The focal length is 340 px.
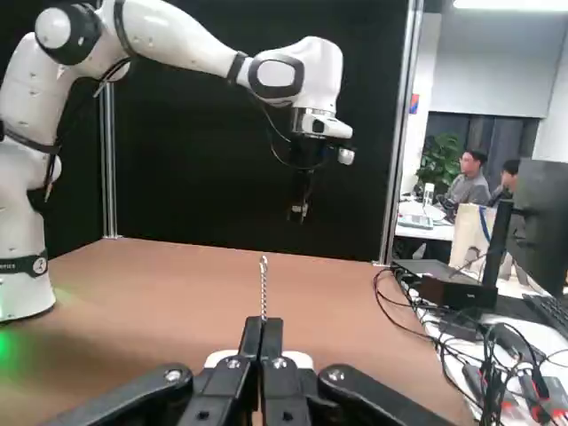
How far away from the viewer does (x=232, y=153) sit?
1384 millimetres

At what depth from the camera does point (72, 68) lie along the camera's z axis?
2.261 feet

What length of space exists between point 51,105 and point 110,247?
0.759 meters

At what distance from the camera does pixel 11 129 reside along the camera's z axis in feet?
2.395

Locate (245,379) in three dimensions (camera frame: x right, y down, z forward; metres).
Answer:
(-0.012, 0.050, 0.104)

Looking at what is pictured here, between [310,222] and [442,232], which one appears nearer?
[310,222]

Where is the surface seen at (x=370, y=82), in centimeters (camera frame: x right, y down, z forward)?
(31.3, -48.3, 125.6)

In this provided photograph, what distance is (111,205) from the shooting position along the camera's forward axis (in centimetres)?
147.3

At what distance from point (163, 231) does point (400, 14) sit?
4.093 ft

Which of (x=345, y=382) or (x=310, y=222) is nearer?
(x=345, y=382)

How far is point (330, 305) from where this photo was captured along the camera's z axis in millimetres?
996

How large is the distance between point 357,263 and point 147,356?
91.9cm

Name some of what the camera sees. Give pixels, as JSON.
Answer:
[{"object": "test tube brush", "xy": [264, 286]}]

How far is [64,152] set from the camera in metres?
1.225

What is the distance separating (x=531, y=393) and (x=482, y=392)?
9.4 centimetres

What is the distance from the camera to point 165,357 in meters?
0.700

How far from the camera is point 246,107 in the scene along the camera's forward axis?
1.338 meters
